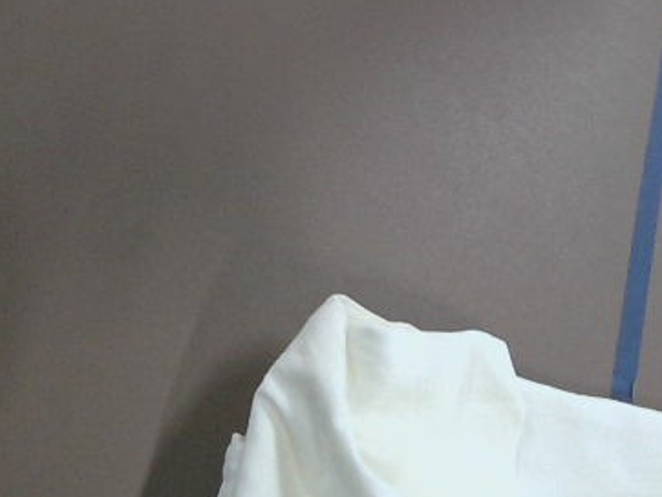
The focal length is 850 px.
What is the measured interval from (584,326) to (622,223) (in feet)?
0.143

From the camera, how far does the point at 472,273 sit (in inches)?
11.31

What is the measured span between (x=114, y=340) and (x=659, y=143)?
0.216 m

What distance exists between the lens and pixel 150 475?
243 mm

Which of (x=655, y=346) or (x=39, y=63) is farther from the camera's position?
(x=655, y=346)

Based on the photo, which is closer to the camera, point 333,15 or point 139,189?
point 139,189

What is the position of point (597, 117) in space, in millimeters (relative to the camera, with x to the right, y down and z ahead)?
(102, -50, 317)

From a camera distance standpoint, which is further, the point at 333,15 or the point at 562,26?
the point at 562,26

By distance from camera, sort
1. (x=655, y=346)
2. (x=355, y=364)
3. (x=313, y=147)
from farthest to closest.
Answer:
(x=655, y=346)
(x=313, y=147)
(x=355, y=364)

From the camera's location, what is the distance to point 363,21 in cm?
29.3

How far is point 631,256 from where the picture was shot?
310 millimetres

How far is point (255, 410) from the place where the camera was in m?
0.249

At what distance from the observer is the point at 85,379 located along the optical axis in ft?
0.795

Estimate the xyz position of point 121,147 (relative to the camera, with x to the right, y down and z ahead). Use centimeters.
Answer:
(-6.2, -3.1, 25.8)

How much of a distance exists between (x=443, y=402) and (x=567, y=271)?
71mm

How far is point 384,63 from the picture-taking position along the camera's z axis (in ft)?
0.959

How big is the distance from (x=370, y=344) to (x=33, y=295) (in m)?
0.096

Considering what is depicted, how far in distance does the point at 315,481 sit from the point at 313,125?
0.111m

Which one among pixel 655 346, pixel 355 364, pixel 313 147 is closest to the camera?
pixel 355 364

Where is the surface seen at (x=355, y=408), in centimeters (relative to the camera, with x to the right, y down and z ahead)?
(0.7, 4.7, 25.5)

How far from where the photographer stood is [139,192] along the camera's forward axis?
0.257 m

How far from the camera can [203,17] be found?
0.900 ft

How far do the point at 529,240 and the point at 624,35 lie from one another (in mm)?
101
